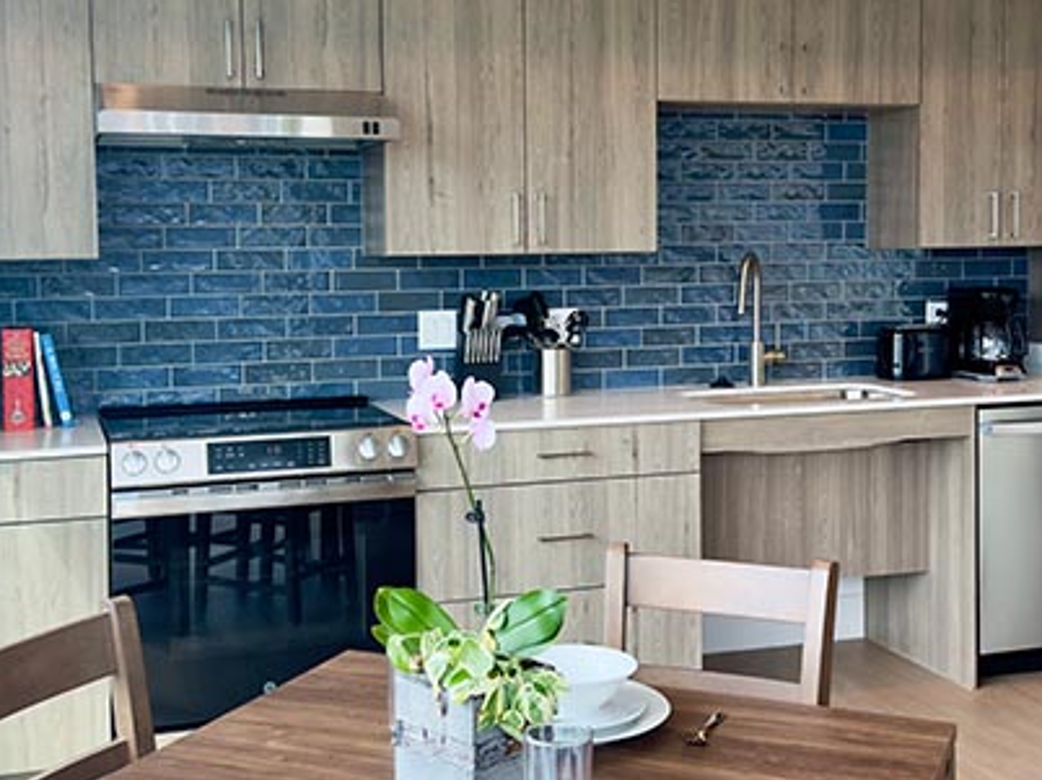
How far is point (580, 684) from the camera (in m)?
1.854
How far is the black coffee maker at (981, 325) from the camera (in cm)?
478.5
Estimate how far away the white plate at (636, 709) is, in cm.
180.4
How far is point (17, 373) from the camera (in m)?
3.688
